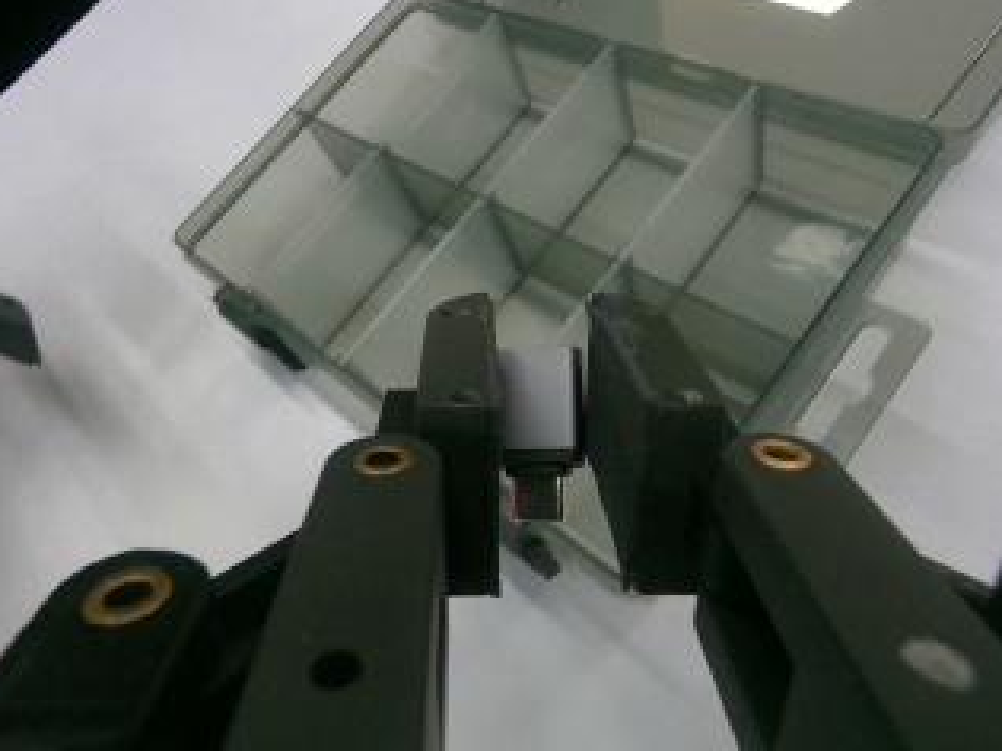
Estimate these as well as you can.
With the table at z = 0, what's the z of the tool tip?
~87 millimetres
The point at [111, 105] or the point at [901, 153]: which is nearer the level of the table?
The point at [111, 105]
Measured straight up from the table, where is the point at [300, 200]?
~21 millimetres
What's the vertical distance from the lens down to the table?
~187 millimetres
